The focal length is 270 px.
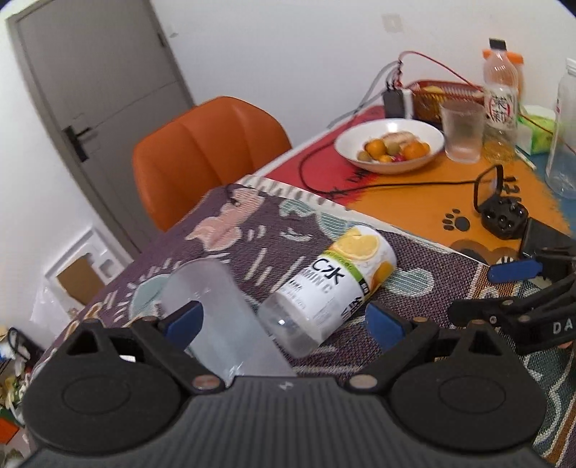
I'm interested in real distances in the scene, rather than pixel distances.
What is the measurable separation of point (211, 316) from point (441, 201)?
327 millimetres

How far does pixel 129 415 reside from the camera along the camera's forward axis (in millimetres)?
41

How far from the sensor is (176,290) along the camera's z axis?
9.28 inches

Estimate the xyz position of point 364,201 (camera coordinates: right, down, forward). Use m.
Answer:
(0.116, -0.057, 0.380)

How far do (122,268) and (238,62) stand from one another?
1327mm

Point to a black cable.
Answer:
(396,183)

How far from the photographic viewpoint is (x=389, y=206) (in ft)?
1.166

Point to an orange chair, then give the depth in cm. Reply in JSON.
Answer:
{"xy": [205, 148], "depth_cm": 72.5}

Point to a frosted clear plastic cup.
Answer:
(220, 317)

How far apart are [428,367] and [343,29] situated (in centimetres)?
87.2

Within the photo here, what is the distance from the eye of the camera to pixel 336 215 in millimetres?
343

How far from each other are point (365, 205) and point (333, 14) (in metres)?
0.662

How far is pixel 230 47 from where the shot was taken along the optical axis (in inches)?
37.17

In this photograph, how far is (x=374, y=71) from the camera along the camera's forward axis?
0.655 meters

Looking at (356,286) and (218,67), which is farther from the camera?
(218,67)

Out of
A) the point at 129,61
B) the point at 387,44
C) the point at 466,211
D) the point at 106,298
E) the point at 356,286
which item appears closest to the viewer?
the point at 356,286

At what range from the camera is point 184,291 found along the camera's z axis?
0.234 metres

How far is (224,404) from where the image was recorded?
0.167 ft

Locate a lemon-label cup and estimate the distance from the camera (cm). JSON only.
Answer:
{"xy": [335, 284], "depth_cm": 21.0}

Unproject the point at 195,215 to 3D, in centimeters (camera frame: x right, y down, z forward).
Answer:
(-17.0, -4.7, 48.2)

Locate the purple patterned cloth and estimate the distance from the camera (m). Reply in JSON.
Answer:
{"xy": [252, 234], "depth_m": 0.386}

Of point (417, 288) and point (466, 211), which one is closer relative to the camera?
point (417, 288)

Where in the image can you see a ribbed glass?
[463,131]
